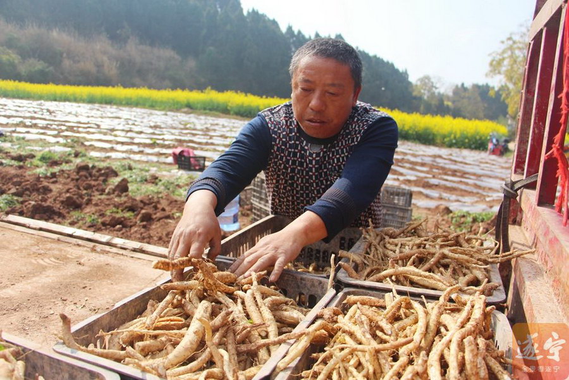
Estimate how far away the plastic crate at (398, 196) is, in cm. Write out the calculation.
Opposite edges: (381, 194), (412, 198)
Actual span ≈ 34.3 cm
Span in pixels = √((412 − 381)² + (198 − 194)²) = 31 px
Focal length ≈ 430 px
Distance from the camera = focal length × actual span ÷ span in pixels = 430 × 34.3 ÷ 31 = 475.8 cm
